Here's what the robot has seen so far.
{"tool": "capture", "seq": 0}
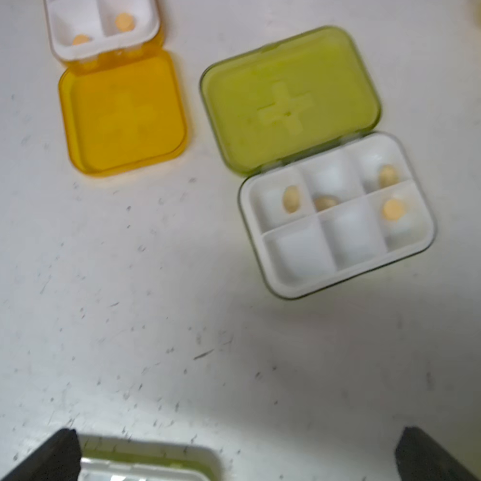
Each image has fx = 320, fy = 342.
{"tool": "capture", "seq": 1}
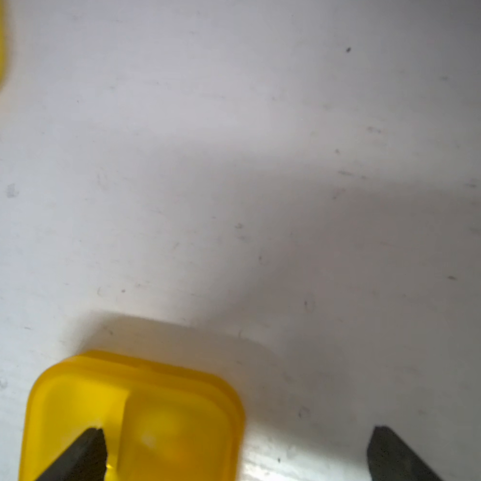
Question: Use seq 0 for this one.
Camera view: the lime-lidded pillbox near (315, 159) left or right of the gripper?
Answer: Right.

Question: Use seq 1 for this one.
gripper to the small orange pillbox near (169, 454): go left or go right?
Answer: Left.

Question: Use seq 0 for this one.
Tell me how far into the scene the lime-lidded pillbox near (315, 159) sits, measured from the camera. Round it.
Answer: 8 inches.

